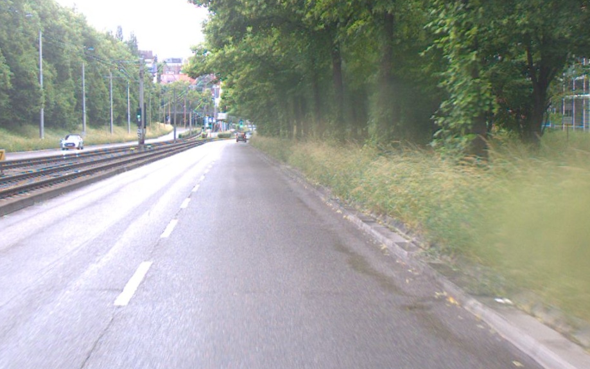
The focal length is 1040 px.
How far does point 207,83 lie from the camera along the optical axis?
53.1 m

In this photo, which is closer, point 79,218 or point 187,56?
point 79,218

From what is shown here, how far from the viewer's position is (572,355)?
6.86 meters

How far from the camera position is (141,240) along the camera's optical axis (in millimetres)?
14553

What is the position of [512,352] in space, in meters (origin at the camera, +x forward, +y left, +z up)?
(7.58, -1.56, -1.15)

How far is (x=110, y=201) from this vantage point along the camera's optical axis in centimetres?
2252

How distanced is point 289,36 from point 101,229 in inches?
913

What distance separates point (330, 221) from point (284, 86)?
34618 millimetres

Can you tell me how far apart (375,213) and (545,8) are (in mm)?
9605

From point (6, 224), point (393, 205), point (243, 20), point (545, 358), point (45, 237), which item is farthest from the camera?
point (243, 20)

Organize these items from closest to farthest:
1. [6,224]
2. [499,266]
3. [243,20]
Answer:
[499,266] → [6,224] → [243,20]

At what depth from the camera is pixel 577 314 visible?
7.57m

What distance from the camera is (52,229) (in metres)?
16.0

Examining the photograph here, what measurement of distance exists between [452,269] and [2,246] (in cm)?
623

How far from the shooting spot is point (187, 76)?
5298 cm

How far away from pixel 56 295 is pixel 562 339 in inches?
185

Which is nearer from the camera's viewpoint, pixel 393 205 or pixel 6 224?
pixel 393 205

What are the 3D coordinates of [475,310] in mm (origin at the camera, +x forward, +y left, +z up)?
(9186, -1577, -1049)

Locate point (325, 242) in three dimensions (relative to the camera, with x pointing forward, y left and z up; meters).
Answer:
(15.01, -0.44, -0.79)

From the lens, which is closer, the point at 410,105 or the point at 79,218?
the point at 79,218

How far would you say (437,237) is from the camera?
436 inches

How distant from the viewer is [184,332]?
810 centimetres

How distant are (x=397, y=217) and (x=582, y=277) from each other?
8.85 m
